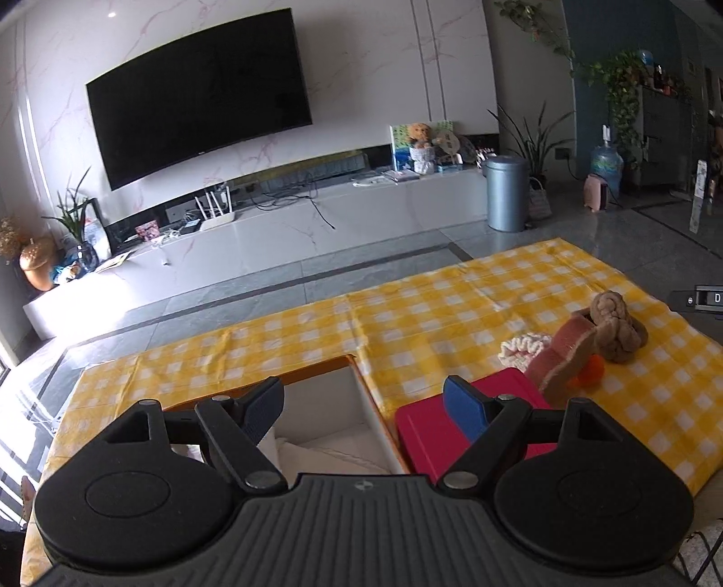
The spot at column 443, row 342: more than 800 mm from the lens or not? no
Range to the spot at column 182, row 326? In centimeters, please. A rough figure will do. 140 cm
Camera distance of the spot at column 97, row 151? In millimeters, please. 1326 mm
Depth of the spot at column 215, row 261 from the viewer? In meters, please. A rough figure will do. 1.63 m
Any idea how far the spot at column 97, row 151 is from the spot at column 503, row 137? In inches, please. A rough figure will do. 98 in
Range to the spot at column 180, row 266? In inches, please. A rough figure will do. 63 in
